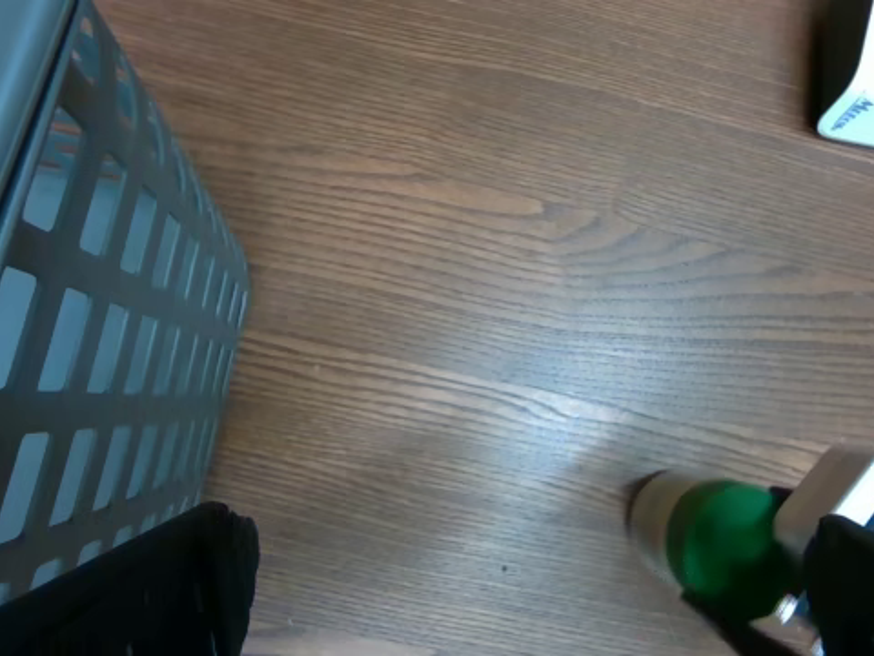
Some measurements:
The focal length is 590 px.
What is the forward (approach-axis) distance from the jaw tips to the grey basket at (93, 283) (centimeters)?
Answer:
Around 7.3 cm
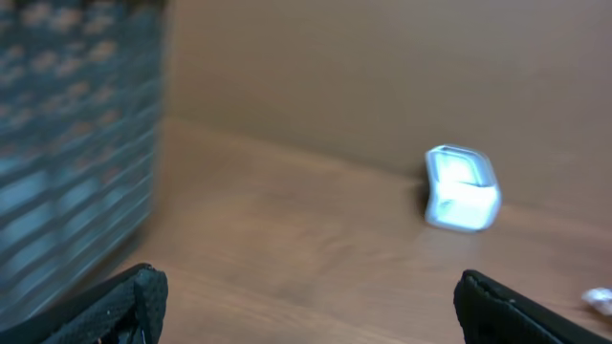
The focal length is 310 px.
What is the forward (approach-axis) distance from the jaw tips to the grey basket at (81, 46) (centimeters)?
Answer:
Around 12.2 cm
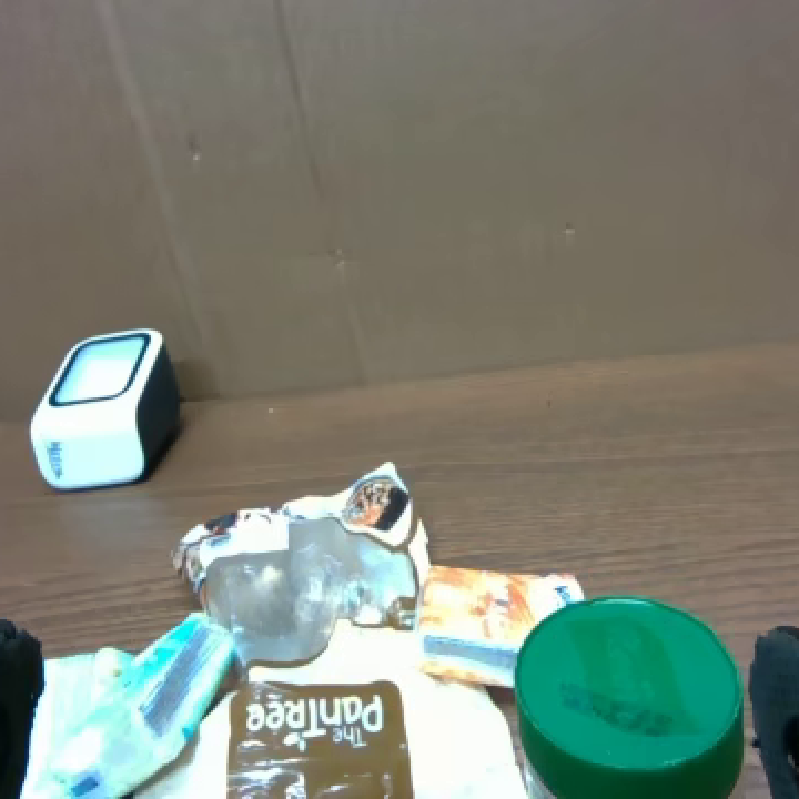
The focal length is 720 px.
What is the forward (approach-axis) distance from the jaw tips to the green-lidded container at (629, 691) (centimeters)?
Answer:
Around 8.3 cm
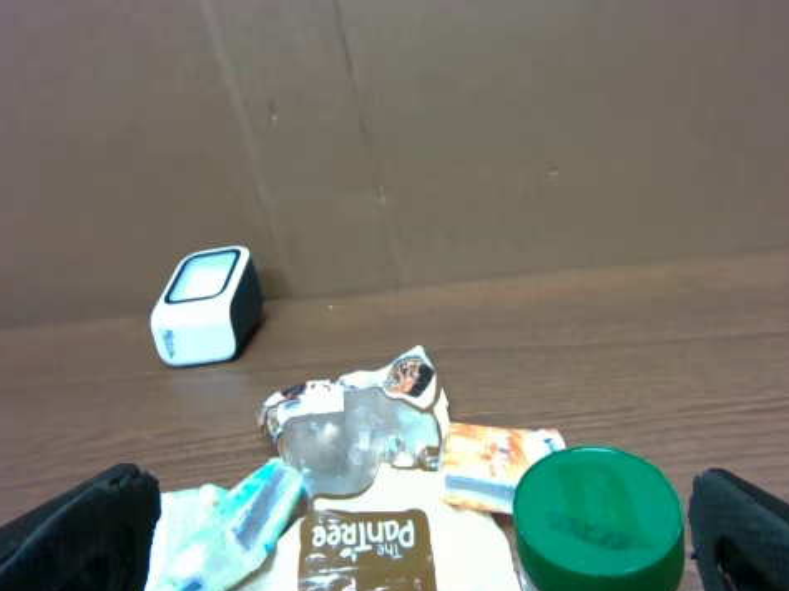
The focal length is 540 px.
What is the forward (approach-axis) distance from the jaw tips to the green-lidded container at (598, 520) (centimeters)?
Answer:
Around 8.1 cm
